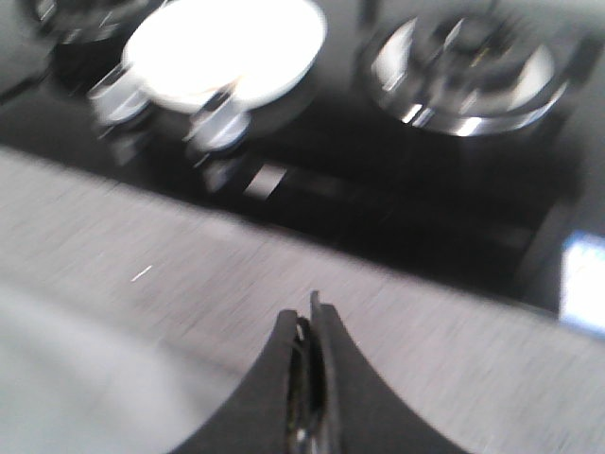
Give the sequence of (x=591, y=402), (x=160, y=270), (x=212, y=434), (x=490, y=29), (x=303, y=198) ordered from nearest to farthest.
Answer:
(x=212, y=434), (x=591, y=402), (x=160, y=270), (x=303, y=198), (x=490, y=29)

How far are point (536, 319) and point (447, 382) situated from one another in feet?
0.24

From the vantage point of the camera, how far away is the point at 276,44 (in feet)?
1.55

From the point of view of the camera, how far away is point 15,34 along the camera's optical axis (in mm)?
503

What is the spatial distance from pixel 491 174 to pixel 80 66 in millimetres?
395

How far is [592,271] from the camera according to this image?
29.8cm

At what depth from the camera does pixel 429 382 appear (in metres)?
0.26

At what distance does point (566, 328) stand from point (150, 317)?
0.25 meters

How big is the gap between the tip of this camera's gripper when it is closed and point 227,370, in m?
0.18

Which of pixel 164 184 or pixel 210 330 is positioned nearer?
pixel 210 330

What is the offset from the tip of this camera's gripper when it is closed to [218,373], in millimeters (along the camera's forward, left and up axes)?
(158, 50, -60)

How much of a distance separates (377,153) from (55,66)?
333 millimetres

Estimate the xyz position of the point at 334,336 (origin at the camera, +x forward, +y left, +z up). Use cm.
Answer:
(9.5, -0.7, -2.5)

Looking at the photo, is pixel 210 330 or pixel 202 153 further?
pixel 202 153

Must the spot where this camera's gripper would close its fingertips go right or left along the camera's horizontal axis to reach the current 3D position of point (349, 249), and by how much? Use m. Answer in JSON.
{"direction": "right", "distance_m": 0.031}

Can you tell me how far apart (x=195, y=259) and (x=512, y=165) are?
9.77 inches

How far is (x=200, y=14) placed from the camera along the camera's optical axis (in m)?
0.50

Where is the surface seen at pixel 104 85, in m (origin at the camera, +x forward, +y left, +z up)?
(0.383, 0.159, 0.106)

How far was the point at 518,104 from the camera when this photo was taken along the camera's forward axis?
1.288 ft

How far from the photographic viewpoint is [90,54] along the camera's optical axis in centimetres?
47.9

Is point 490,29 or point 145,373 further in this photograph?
point 490,29

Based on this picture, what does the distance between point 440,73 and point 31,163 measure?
1.141 ft

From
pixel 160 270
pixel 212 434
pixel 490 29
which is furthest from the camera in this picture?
pixel 490 29

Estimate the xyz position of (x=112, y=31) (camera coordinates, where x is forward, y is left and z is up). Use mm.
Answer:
(503, 200, 197)

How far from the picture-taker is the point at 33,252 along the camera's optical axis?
0.33 meters

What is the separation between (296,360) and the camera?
8.8 cm

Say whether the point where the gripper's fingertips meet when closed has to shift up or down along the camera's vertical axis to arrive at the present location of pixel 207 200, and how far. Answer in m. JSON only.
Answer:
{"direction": "up", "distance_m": 0.043}
